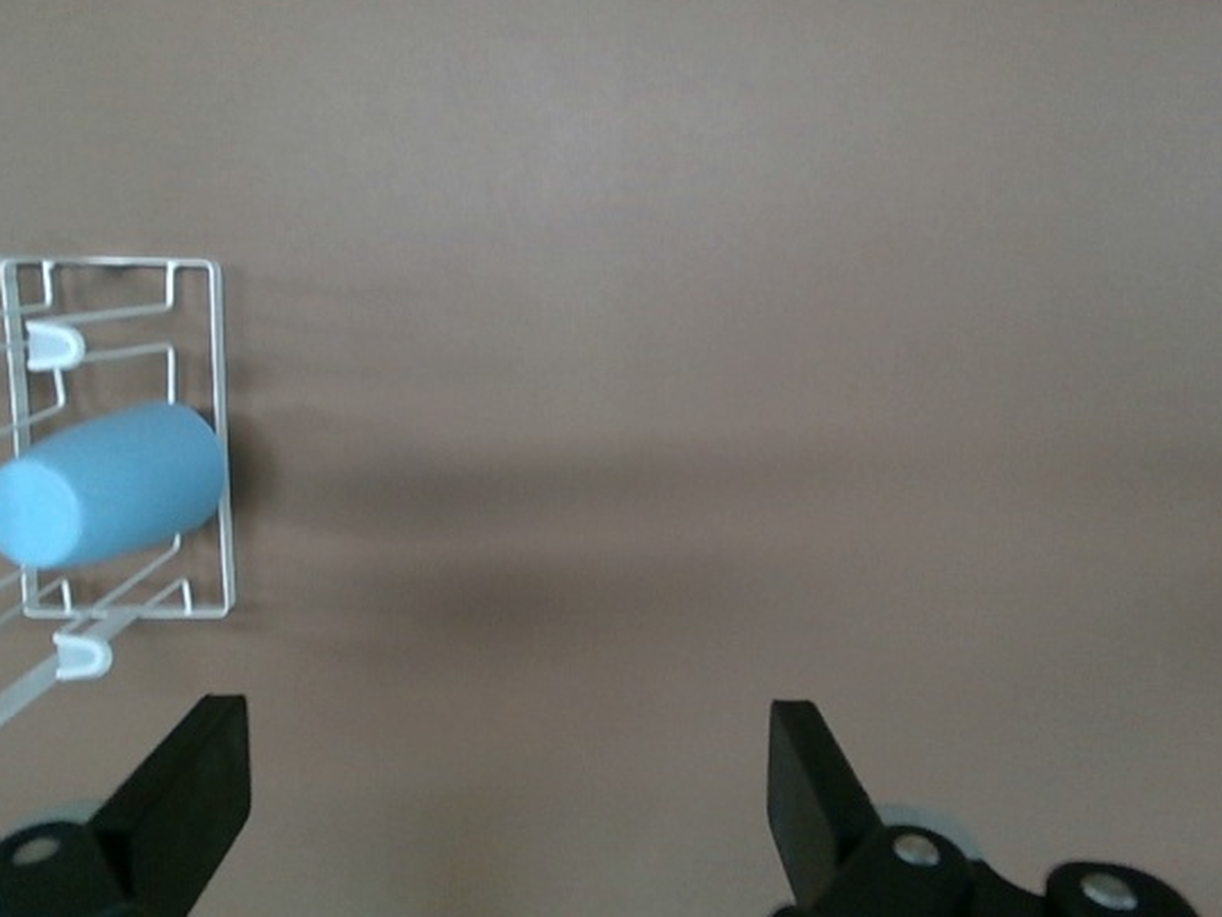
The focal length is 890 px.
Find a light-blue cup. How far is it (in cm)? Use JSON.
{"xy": [130, 478], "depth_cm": 44.3}
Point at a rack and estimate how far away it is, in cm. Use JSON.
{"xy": [64, 353], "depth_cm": 39.8}
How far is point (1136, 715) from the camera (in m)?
0.58
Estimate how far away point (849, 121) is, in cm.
53.4
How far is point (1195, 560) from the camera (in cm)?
57.1
